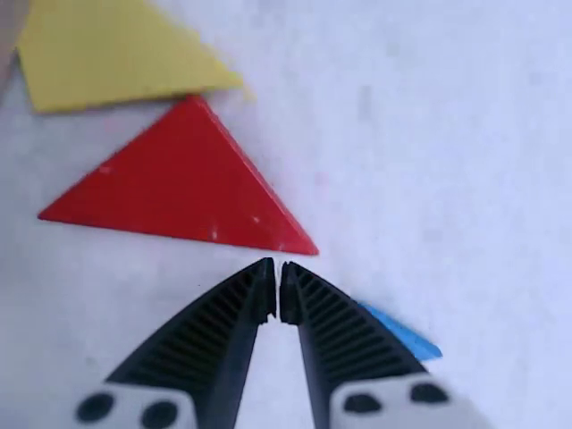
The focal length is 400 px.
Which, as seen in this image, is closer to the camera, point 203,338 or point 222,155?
point 203,338

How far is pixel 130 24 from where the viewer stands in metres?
0.123

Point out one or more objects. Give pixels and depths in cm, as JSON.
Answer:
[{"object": "red triangle", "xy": [180, 189], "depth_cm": 13.5}]

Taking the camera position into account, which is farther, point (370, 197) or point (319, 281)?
point (370, 197)

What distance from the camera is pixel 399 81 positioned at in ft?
0.433

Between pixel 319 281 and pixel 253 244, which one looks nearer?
pixel 319 281

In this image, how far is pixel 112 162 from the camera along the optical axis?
13.4cm

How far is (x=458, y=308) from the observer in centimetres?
15.0

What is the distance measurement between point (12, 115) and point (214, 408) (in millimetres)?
120

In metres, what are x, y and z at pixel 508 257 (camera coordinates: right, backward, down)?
(0.077, -0.145, 0.015)

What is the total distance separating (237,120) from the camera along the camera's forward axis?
0.443ft

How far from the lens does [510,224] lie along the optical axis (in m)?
0.142

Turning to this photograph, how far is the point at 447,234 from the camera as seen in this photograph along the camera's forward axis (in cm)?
14.3

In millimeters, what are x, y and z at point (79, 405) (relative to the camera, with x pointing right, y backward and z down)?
(-40, -75, 35)

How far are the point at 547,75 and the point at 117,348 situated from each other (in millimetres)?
181

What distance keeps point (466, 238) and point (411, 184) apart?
0.028 m

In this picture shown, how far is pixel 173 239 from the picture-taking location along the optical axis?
145 mm

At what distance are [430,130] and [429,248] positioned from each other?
4.2 cm
